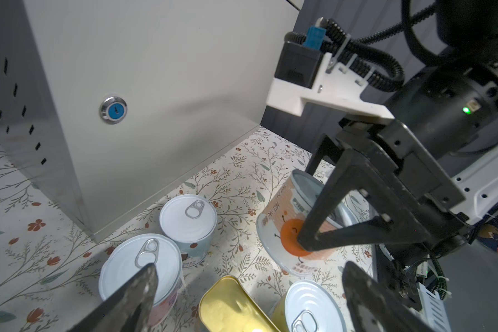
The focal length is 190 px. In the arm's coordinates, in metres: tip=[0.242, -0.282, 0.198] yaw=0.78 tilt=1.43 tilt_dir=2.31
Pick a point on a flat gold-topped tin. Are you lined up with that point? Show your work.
Flat gold-topped tin: pixel (230, 304)
Going straight down, the gripper lands: below the image
Error right in the image ~ 0.018 m
Error up in the image ~ 0.038 m
Image right, in the arm's axes = (cos(yaw), sin(yaw)) = (cos(0.78), sin(0.78)) = (0.711, 0.703)
Image up, in the arm's axes = (-sin(yaw), cos(yaw)) = (-0.703, 0.711)
Move = error right * image right + error up * image up = 0.018 * (0.711, 0.703) + 0.038 * (-0.703, 0.711) = (-0.014, 0.040) m
Goal = tip + move = (0.242, -0.282) + (-0.014, 0.040) = (0.228, -0.242) m
Distance to move = sqrt((-0.014)**2 + 0.040**2) = 0.042 m
Lined up (within 0.02 m)? 0.042 >= 0.02, so no
